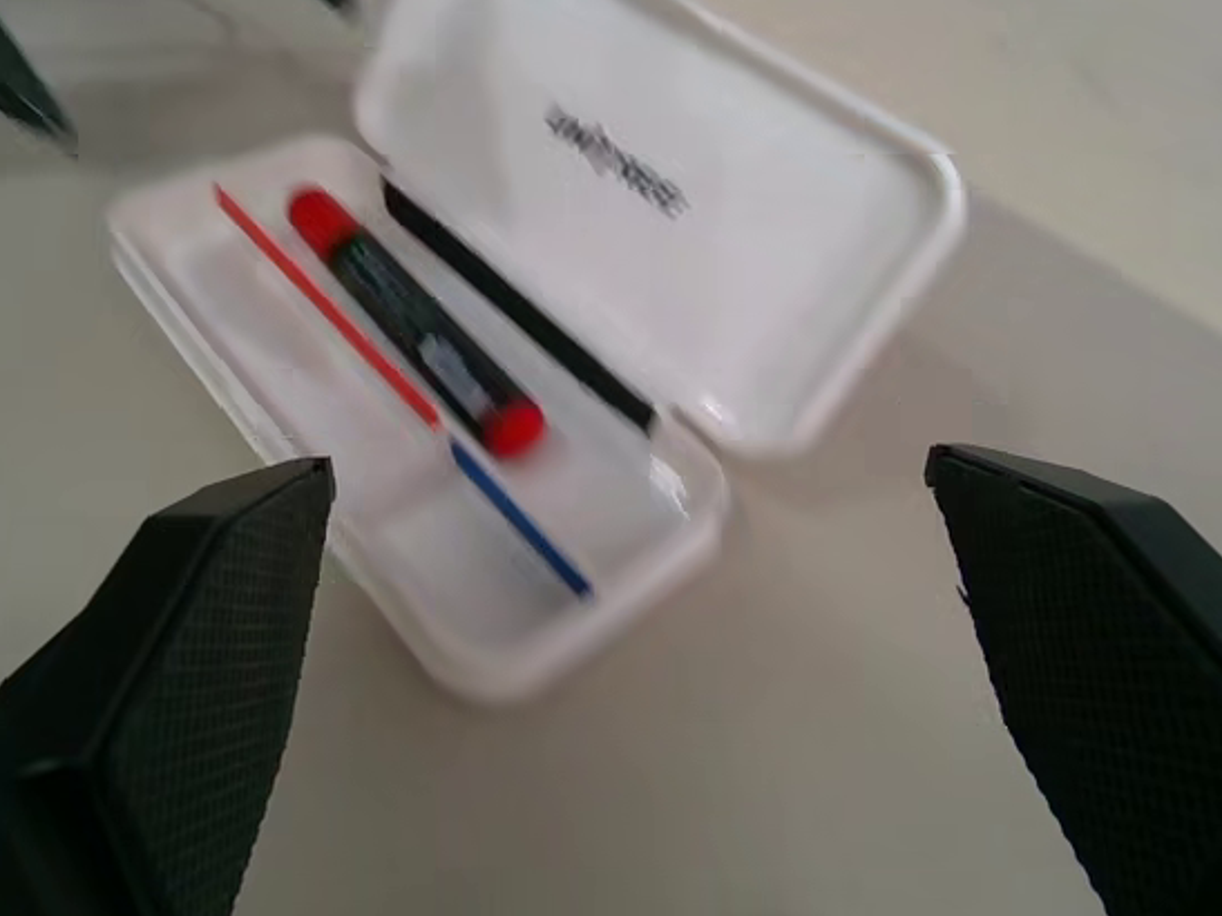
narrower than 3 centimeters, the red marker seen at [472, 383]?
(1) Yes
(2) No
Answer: 1
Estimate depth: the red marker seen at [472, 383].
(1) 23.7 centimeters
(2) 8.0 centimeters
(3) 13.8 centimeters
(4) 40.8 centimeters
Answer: 1
